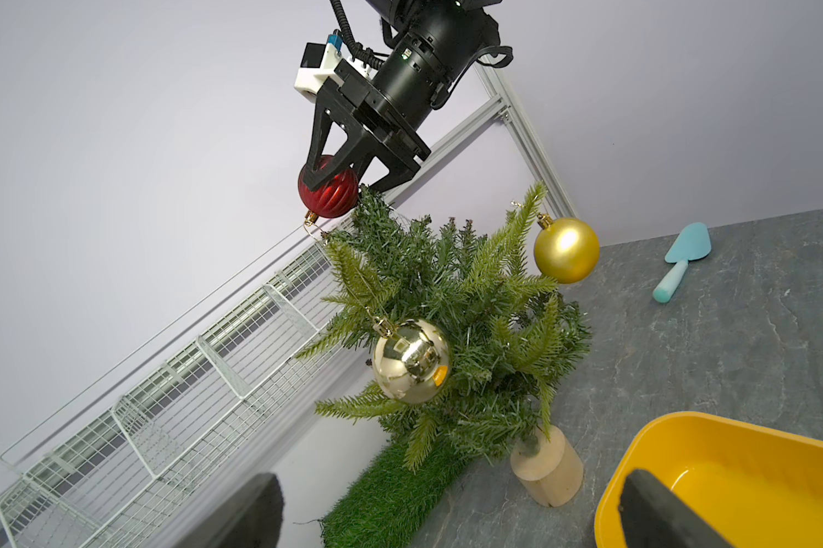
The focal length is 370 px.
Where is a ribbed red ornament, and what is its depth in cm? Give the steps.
Pixel: (334, 199)
Endpoints: (299, 191), (358, 193)
Size in the image = sqrt((358 - 299)^2 + (193 - 191)^2) = 59 px
True size ≈ 5.5 cm
Depth = focal length * true size / size in the image = 370 * 5.5 / 59 = 34.5 cm
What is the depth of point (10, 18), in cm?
46.8
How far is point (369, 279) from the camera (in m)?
0.31
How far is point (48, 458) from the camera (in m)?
0.47
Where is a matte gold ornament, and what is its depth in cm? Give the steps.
Pixel: (411, 352)
Endpoints: (372, 361), (450, 361)
Size in the image = 450 - 372 = 78 px
True size ≈ 5.4 cm
Depth = focal length * true size / size in the image = 370 * 5.4 / 78 = 25.6 cm
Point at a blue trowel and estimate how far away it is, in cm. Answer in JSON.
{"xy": [693, 247], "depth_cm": 64.3}
